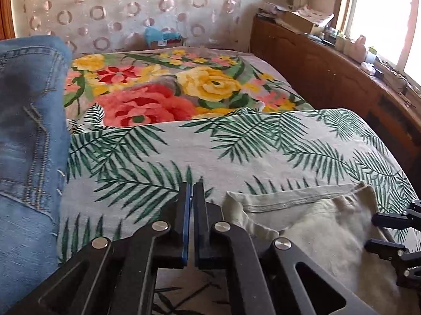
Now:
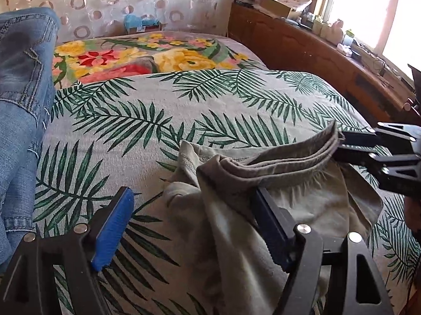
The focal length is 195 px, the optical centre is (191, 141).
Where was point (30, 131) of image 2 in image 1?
[45, 235]
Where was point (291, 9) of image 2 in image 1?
[314, 25]
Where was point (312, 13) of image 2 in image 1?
[334, 28]
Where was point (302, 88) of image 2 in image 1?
[341, 131]
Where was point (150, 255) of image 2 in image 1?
out of view
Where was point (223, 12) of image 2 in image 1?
[245, 27]
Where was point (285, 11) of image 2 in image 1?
[308, 26]
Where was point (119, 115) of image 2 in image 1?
[150, 183]
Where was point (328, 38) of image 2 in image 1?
[351, 55]
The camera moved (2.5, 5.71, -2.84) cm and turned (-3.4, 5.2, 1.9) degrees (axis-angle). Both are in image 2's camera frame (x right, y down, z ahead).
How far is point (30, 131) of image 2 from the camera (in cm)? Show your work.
Match in image 1: (45, 235)
Lens distortion: too large to triangulate
Depth: about 10.1 cm
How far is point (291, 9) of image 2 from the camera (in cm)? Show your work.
Match in image 1: (314, 25)
Lens distortion: too large to triangulate
Depth: about 119.7 cm
